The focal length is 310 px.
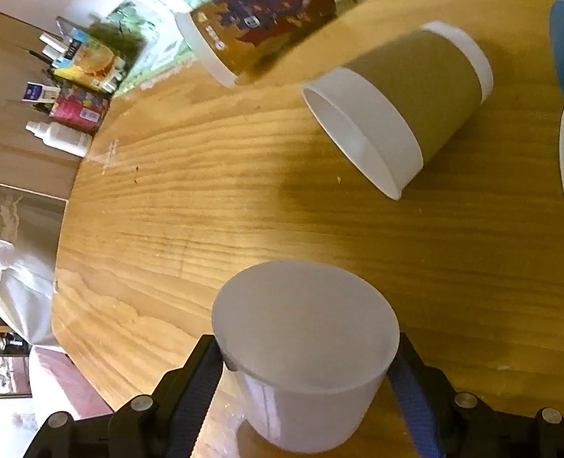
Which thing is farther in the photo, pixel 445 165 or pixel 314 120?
pixel 314 120

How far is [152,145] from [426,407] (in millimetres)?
348

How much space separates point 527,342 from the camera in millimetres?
110

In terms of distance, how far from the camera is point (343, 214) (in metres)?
0.182

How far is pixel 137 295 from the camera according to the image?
0.284 meters

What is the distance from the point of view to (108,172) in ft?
1.269

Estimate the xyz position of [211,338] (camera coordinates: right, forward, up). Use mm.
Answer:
(-26, 106, -39)

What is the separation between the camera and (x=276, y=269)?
123mm

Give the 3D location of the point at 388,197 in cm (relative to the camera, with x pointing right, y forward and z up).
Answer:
(5.9, 16.8, 1.8)

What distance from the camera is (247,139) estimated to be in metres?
0.239

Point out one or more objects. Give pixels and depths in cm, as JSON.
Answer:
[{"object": "white cup", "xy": [305, 355], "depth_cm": 8.8}]

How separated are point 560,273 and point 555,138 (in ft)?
0.247

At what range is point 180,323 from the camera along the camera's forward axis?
0.241 meters

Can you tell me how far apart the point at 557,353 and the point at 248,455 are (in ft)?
0.686

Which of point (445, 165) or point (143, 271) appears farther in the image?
point (143, 271)

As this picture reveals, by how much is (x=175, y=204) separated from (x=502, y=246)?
254 millimetres

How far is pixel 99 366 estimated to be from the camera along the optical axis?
0.320 m

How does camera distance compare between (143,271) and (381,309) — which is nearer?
(381,309)
